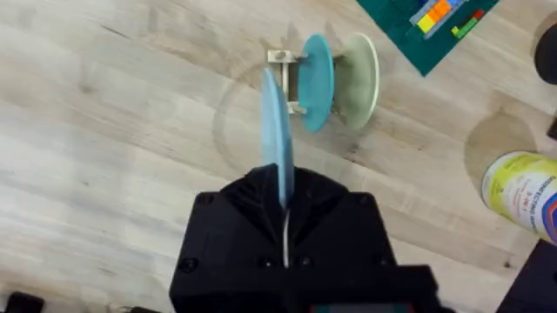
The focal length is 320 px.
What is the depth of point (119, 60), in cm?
41.4
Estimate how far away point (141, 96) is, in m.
0.43
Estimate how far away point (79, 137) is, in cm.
43.1
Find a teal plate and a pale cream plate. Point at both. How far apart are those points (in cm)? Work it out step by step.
Teal plate: at (318, 80), depth ≈ 36.5 cm
Pale cream plate: at (359, 79), depth ≈ 37.8 cm
Difference across the image ≈ 5.0 cm
Depth difference = 37.8 - 36.5 = 1.3 cm
Total distance = √(difference across the image² + depth difference²) = √(5.0² + 1.3²) = 5.2 cm
